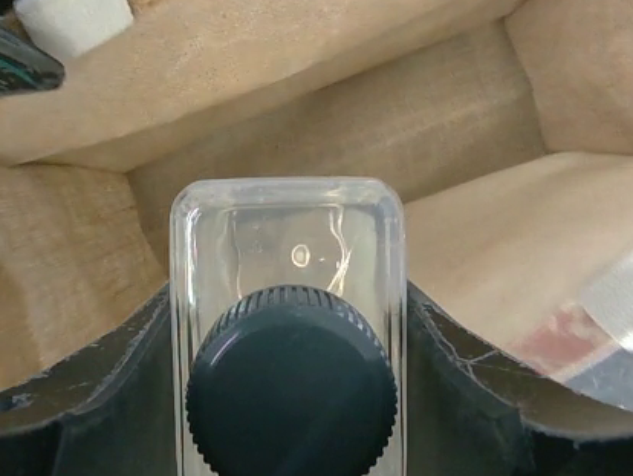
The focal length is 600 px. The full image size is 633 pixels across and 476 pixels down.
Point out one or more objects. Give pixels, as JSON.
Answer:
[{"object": "clear square bottle", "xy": [288, 383]}]

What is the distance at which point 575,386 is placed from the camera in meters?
0.467

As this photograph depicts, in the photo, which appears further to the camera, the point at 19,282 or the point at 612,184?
the point at 612,184

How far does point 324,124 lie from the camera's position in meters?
0.451

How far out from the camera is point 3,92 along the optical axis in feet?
0.688

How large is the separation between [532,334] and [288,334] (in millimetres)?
174

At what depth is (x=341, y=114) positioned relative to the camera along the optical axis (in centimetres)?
45.1

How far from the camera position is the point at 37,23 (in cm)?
20.8

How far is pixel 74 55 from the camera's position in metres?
0.224

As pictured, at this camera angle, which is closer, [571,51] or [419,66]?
[571,51]

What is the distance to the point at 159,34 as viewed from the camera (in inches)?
9.15

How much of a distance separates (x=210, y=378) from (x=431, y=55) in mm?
409

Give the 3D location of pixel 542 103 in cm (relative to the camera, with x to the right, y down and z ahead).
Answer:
(15.4, -9.2, 41.1)

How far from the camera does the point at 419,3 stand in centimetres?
28.2

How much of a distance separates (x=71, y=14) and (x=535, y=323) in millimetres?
218

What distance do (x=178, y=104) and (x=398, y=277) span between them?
7.82 inches

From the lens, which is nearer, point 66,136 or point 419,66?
point 66,136

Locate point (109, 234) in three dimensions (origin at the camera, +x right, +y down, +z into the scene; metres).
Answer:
(-0.129, -0.002, 0.367)
